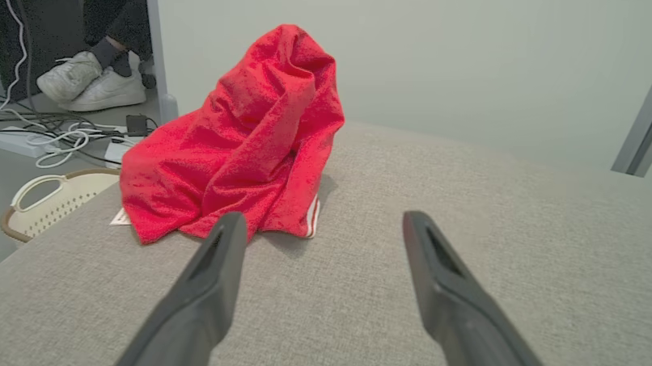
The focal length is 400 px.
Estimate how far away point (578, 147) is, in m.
0.623
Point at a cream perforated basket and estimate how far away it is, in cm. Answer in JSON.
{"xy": [26, 220], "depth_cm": 62.4}
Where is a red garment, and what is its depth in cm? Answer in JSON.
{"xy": [234, 158], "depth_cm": 28.1}
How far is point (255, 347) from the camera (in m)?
0.222
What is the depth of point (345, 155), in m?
0.419
